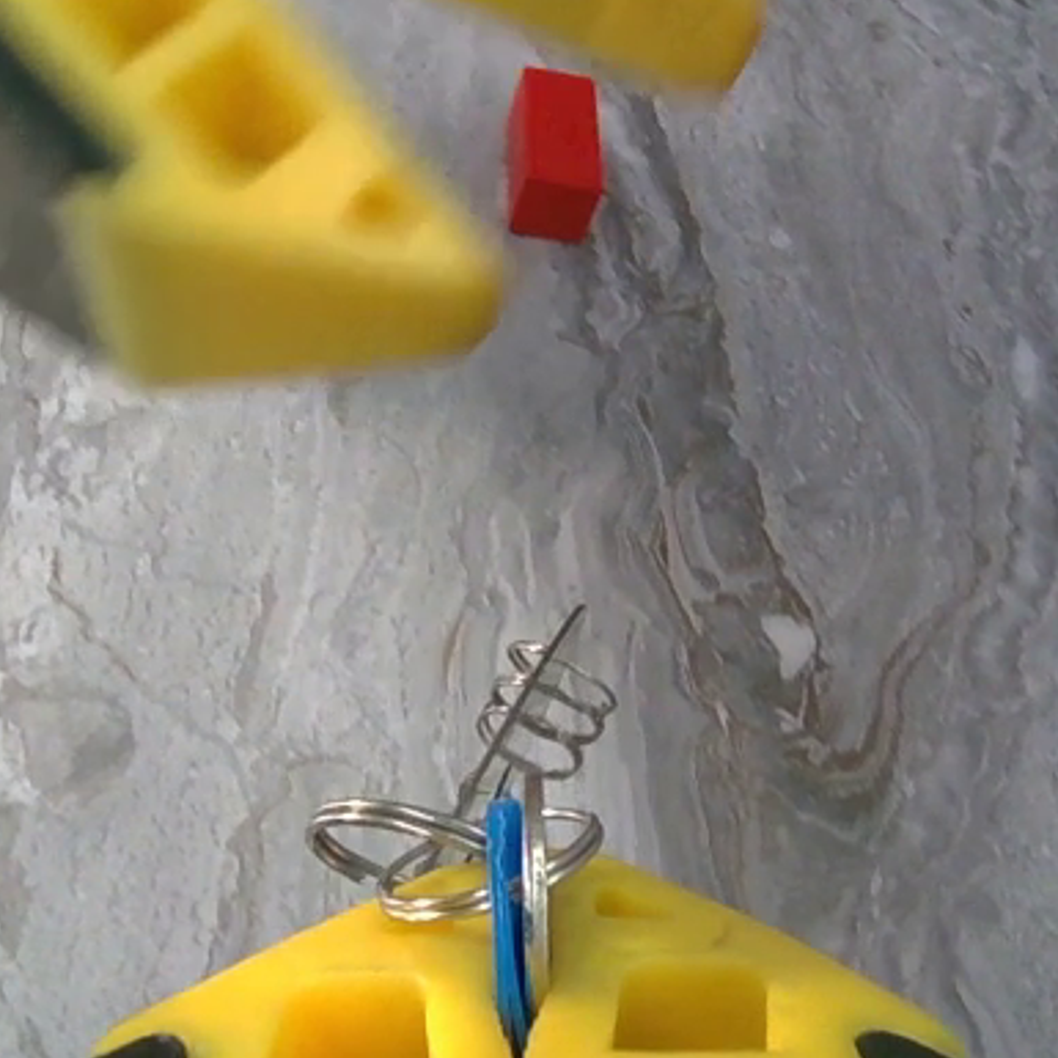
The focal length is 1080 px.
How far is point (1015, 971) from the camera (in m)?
0.316
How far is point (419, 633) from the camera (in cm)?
32.3
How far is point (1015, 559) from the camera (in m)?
0.389
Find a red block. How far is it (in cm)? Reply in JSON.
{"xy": [553, 116], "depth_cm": 39.8}
